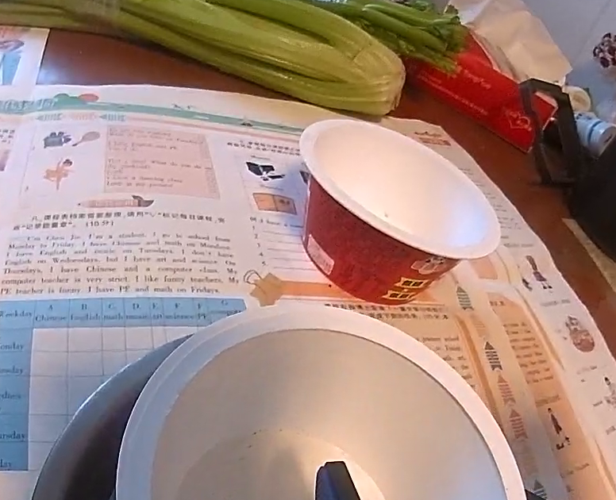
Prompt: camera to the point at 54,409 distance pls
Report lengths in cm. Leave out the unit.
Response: 14.7

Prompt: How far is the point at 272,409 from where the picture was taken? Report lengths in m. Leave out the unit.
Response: 0.143

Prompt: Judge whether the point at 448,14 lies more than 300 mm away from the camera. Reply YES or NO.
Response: YES

